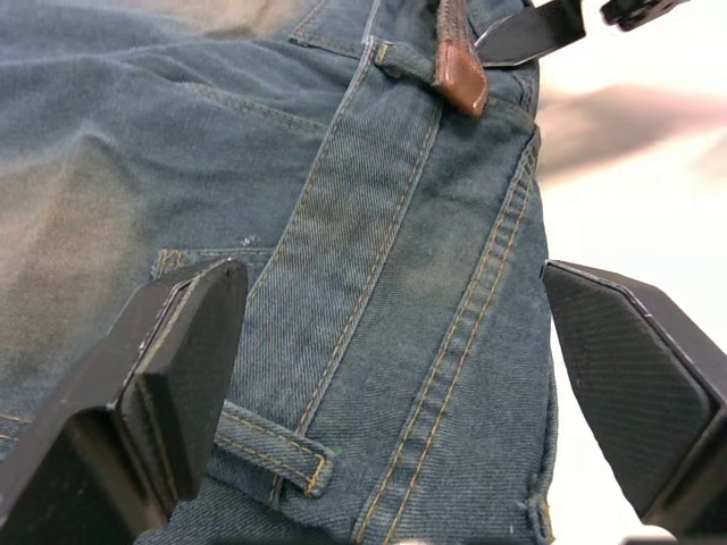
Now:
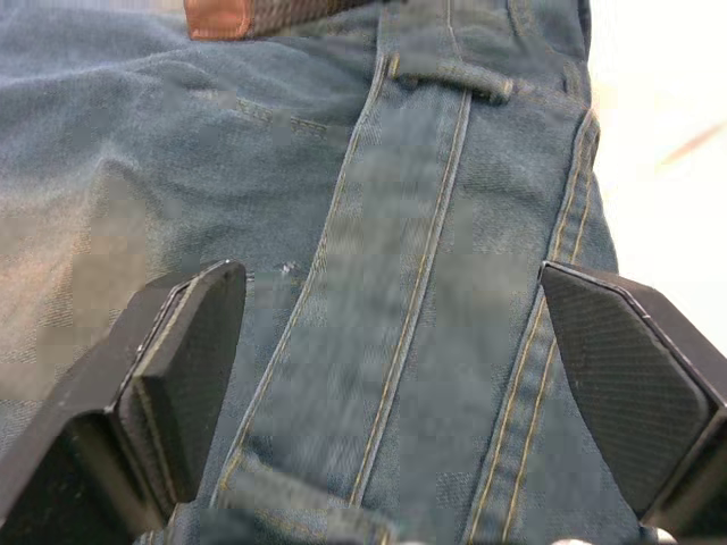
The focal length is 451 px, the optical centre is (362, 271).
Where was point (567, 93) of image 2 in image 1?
[522, 107]
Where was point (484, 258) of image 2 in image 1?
[436, 252]
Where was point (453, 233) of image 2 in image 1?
[409, 228]
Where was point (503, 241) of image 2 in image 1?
[454, 238]
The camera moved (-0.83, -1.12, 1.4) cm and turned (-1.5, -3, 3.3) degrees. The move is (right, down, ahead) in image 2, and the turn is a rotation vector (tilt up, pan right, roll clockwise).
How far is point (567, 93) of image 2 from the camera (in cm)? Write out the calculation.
Same point in image 1: (522, 107)
Lens distortion: small
With the camera's turn undone = (522, 107) rotated by (1.5, 3, -3.3) degrees = (540, 80)
Parallax in x = 540 − 567 = -27 px
Pixels from centre = 540 − 362 = 178 px
Depth = (focal length × move right − pixels from centre × move ahead) / parallax = (451 × (-0.83) − 178 × 1.4) / (-27) = (-374.33 − 249.2) / (-27) = -623.53 / (-27) = 23.1 cm
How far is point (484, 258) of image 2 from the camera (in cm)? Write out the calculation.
Same point in image 1: (436, 252)
Lens distortion: small
With the camera's turn undone = (436, 252) rotated by (1.5, 3, -3.3) degrees = (459, 235)
Parallax in x = 459 − 484 = -25 px
Pixels from centre = 459 − 362 = 97 px
Depth = (focal length × move right − pixels from centre × move ahead) / parallax = (451 × (-0.83) − 97 × 1.4) / (-25) = (-374.33 − 135.8) / (-25) = -510.13 / (-25) = 20.4 cm
